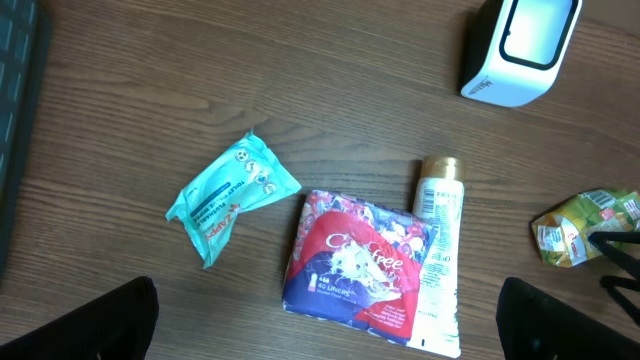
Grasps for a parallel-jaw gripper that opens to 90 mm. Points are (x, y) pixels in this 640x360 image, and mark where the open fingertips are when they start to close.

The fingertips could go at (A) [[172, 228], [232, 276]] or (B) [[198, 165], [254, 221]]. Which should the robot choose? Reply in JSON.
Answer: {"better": "B", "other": "slips"}

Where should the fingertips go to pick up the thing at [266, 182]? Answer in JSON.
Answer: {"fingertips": [[201, 162], [251, 222]]}

